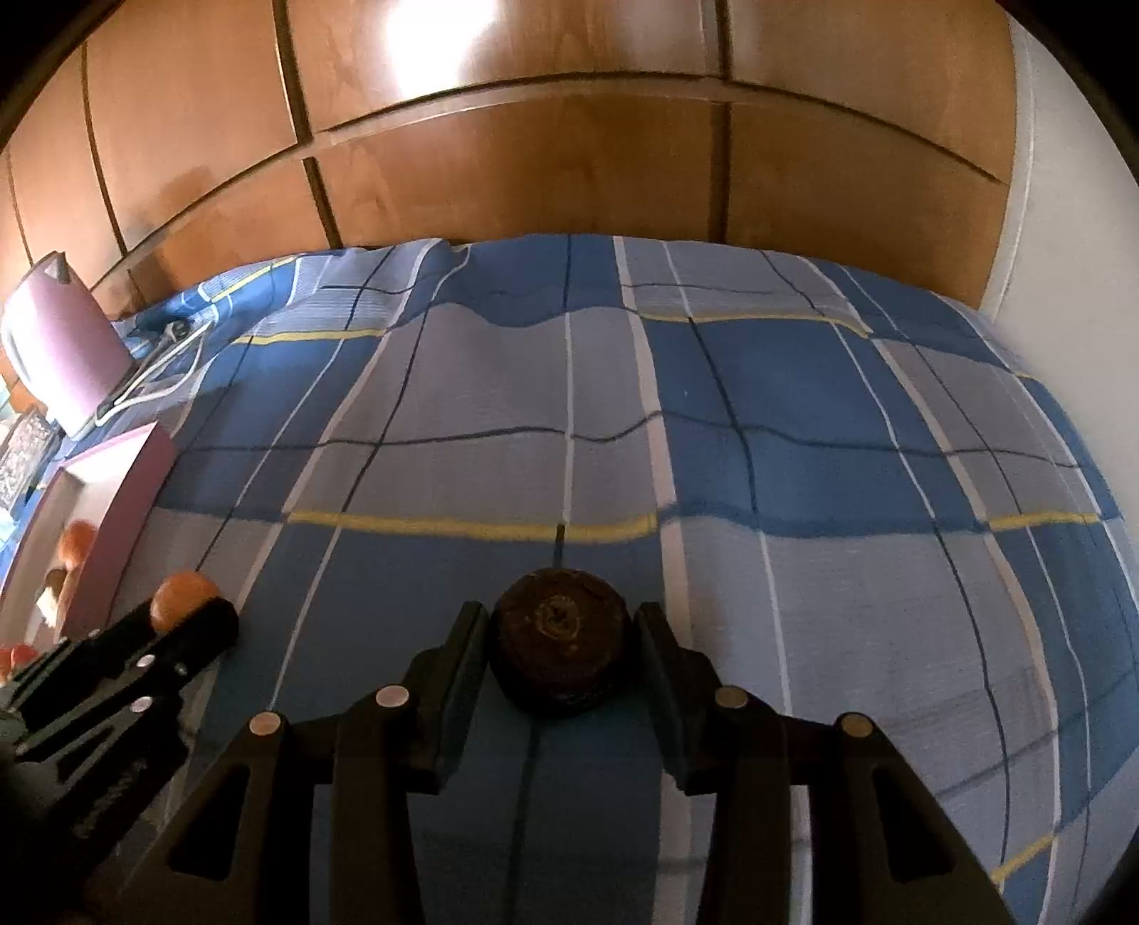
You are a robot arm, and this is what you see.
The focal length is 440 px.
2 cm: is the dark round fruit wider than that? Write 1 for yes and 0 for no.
1
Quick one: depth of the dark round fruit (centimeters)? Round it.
The depth is 11 cm.
